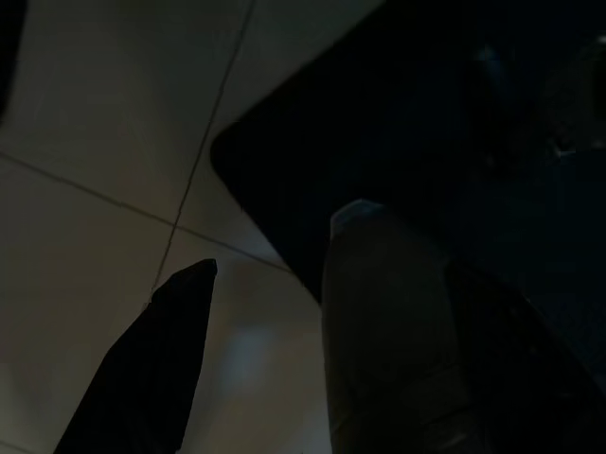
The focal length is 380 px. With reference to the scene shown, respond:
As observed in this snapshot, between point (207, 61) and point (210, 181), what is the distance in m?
0.164

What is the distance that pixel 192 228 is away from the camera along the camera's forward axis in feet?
1.840

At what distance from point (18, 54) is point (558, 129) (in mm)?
659

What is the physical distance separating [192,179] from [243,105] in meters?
0.129

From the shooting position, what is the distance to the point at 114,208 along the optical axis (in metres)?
0.557

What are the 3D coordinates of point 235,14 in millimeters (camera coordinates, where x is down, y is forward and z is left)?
(-286, 496, 92)

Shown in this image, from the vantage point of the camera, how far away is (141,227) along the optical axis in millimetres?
566

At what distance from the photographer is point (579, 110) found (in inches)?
11.54

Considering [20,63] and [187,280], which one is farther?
[20,63]

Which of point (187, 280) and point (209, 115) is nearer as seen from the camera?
point (187, 280)

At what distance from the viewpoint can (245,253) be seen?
571 mm

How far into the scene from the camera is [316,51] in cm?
50.8

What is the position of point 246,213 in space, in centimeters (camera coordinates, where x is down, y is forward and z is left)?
(-2.3, 55.5, 8.5)

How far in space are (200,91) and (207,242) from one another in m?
0.218

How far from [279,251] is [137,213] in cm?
22.0

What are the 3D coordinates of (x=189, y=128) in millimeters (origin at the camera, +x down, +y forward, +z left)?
(-144, 534, 163)

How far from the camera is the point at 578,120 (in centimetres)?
29.9

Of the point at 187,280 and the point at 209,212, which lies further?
the point at 209,212

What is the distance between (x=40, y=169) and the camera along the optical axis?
543 mm

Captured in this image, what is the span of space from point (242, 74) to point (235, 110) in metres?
0.049

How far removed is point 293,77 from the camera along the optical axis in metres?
0.512
